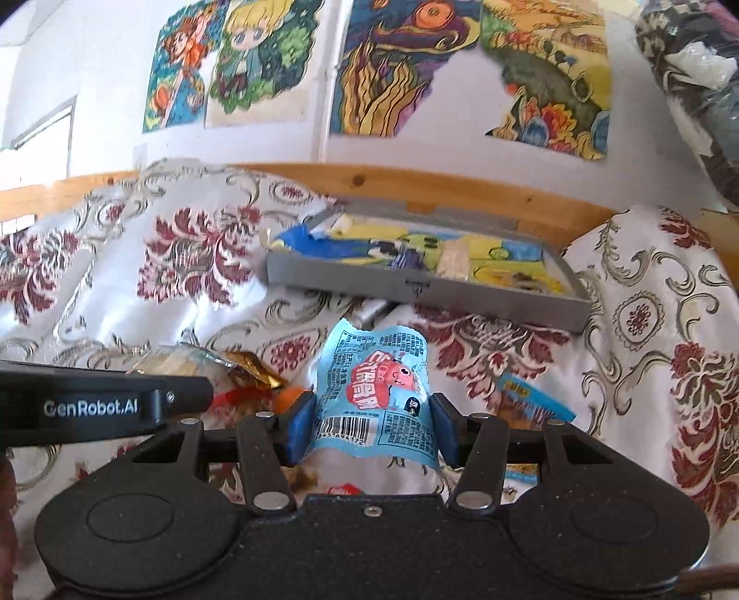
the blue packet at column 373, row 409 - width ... 0.05 meters
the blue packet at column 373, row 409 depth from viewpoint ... 0.12 meters
